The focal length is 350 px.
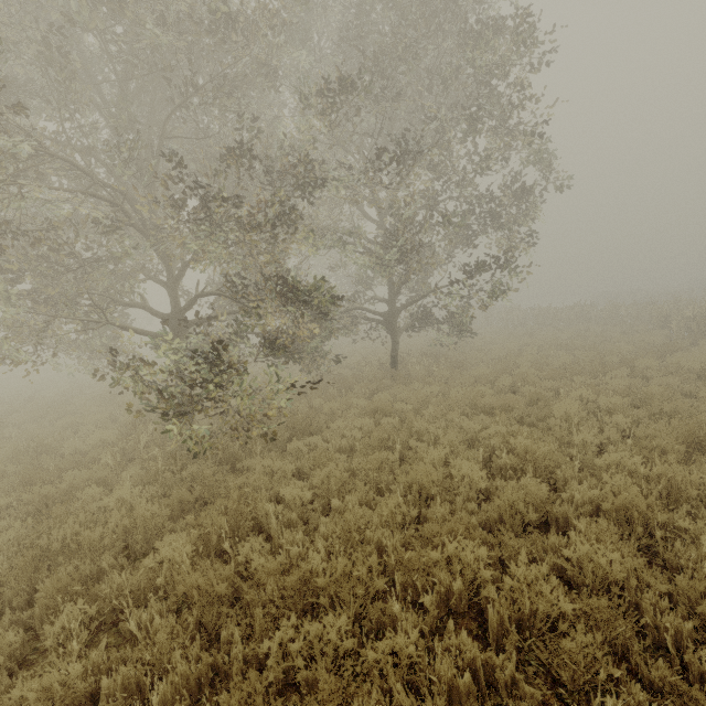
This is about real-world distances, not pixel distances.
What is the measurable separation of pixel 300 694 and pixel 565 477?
4.60 m

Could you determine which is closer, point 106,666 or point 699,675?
point 699,675

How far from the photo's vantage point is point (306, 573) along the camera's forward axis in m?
3.92

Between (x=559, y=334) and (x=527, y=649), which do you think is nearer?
(x=527, y=649)

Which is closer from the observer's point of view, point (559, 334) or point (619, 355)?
point (619, 355)

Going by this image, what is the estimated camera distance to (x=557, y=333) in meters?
19.7

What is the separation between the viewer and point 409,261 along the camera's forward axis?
10.1m

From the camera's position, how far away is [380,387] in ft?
39.5

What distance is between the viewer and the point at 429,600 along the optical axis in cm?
354

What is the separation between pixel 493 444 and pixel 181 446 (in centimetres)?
679

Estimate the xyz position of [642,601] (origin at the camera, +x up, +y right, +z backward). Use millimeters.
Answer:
(-2374, 2764, -3369)

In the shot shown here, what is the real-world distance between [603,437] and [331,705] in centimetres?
659

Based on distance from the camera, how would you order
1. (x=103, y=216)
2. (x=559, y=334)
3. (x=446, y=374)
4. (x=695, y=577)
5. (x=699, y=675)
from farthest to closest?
1. (x=559, y=334)
2. (x=446, y=374)
3. (x=103, y=216)
4. (x=695, y=577)
5. (x=699, y=675)

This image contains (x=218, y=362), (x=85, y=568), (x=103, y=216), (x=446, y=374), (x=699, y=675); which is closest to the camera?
(x=699, y=675)

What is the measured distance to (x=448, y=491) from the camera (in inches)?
230

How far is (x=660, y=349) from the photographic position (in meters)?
13.2

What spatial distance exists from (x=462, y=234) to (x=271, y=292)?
7.69 meters

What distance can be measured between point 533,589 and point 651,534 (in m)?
2.42

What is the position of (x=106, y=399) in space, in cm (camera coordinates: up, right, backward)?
(-184, -967, -1384)

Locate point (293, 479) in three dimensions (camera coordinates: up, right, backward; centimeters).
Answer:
(-235, -110, -656)

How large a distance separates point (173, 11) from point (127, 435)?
9.49 m

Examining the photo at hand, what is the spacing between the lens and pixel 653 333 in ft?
57.8
